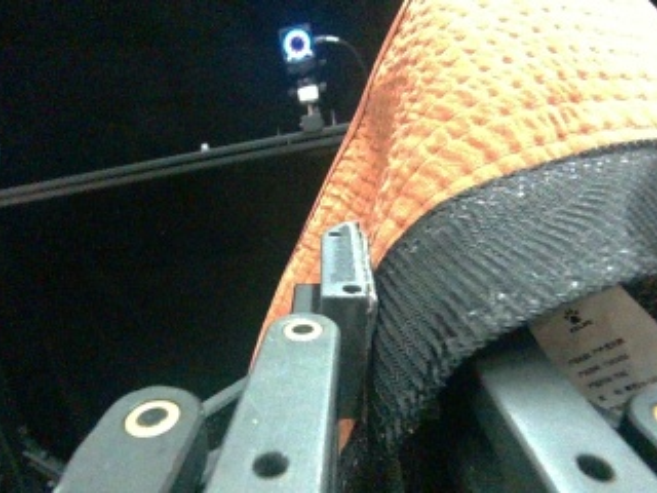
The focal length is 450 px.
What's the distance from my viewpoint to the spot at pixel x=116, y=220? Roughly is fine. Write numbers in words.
one hundred seventeen centimetres
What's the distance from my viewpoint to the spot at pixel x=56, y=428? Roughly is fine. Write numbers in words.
one hundred thirty-two centimetres
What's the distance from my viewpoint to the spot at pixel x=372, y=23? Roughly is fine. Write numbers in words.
one hundred ten centimetres
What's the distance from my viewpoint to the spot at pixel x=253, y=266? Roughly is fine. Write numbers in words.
one hundred twenty-three centimetres
